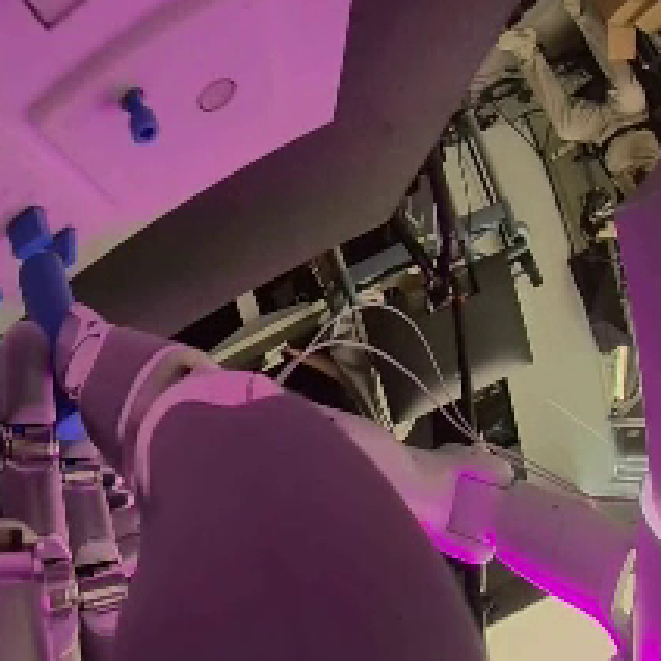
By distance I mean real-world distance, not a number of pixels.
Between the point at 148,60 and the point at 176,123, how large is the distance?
5.3 centimetres

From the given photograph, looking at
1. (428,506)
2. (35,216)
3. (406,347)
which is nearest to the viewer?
(35,216)

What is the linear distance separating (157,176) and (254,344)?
162.1 centimetres

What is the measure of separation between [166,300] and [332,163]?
25.6 cm

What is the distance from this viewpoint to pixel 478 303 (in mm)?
1636

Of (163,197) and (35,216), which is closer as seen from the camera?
(35,216)

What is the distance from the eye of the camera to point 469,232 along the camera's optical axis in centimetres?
150.7

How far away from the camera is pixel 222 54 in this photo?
19.8cm

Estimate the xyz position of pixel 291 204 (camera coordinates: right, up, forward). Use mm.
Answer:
(-37, 108, 459)

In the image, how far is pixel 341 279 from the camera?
142.9 cm

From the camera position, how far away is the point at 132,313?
0.488 m

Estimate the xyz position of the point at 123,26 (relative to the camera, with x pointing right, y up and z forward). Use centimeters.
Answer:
(-7.2, 10.6, 15.1)

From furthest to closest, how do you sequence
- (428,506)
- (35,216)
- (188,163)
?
(428,506) > (188,163) > (35,216)

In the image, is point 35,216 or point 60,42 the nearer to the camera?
point 60,42

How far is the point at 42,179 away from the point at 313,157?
0.798 feet

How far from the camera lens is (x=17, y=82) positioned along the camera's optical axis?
0.135 meters

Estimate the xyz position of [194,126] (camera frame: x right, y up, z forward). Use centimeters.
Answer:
(-7.0, 9.8, 23.5)

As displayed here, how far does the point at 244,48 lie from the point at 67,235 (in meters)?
0.138

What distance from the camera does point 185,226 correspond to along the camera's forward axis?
1.198 feet

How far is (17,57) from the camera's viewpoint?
126 mm

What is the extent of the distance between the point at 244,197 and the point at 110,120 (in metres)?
0.199

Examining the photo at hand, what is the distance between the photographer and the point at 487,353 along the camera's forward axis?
162.4 cm

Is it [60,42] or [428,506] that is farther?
[428,506]
